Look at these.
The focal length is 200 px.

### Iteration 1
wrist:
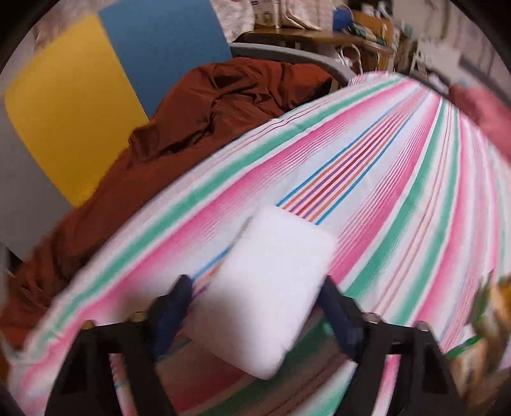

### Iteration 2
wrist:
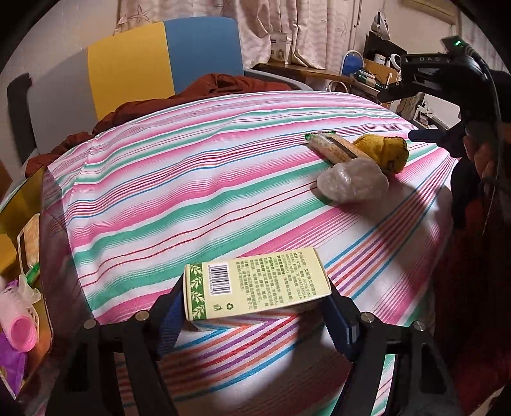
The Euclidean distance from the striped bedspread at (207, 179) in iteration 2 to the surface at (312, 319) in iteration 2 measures 15.7 cm.
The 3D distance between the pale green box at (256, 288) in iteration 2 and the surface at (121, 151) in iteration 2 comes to 29.1 cm.
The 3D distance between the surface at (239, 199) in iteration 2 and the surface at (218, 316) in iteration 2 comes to 11.4 cm.
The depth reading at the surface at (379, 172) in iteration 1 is 15.9 cm.
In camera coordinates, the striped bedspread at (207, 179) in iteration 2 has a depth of 19.3 cm.
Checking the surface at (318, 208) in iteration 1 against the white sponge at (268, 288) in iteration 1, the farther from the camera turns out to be the surface at (318, 208) in iteration 1.
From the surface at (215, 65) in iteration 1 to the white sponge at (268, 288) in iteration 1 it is 37.4 cm.
